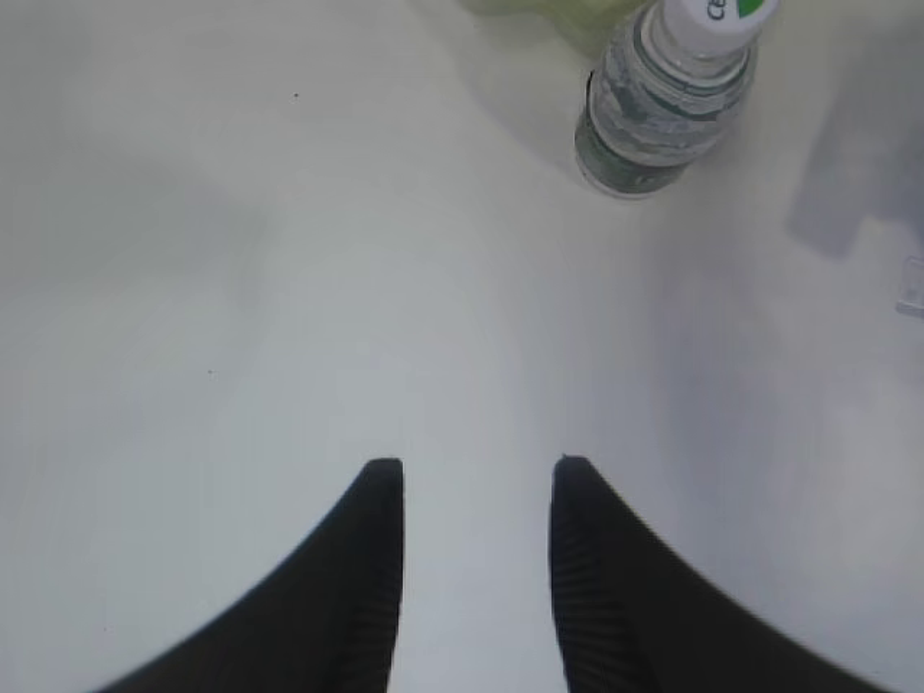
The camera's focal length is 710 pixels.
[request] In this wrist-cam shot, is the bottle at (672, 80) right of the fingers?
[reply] Yep.
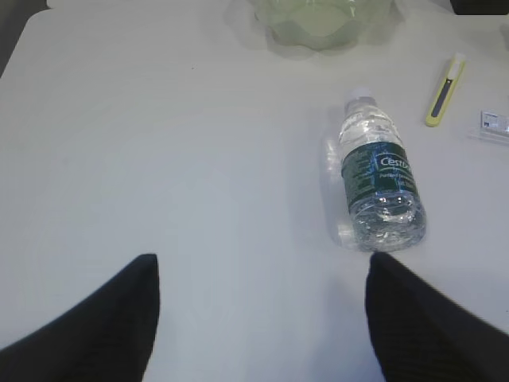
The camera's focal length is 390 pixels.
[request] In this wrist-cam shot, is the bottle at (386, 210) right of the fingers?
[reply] Yep.
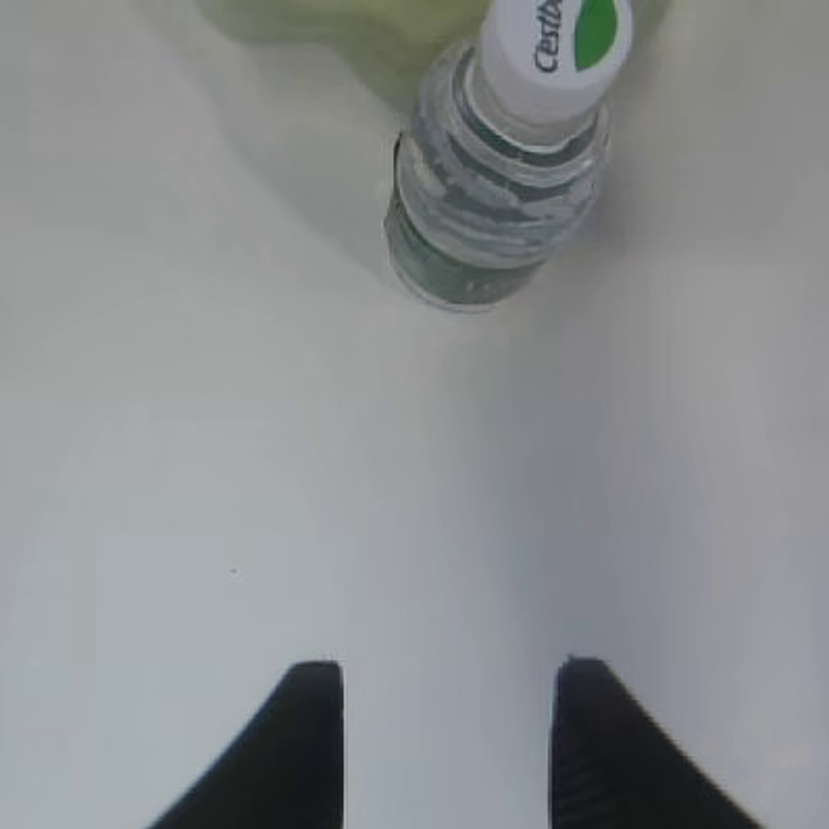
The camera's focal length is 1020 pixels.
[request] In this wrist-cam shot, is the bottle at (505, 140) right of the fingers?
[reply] Yep.
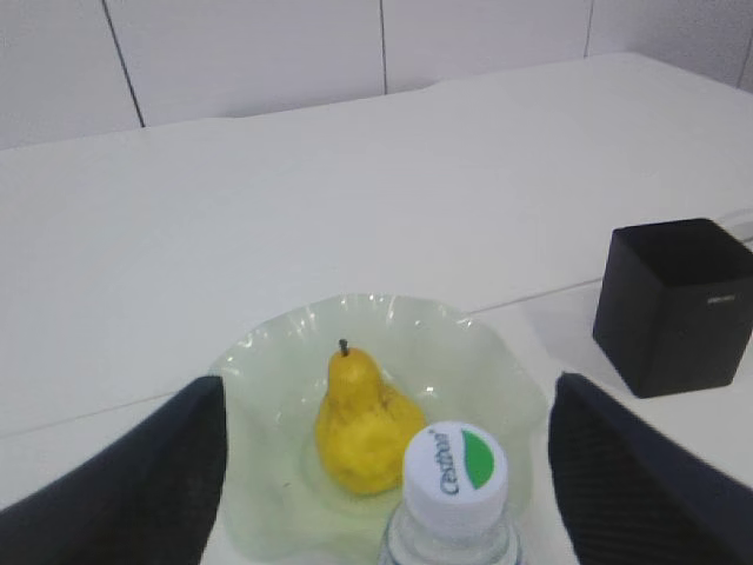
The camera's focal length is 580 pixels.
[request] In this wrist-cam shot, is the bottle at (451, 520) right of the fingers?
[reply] Yep.
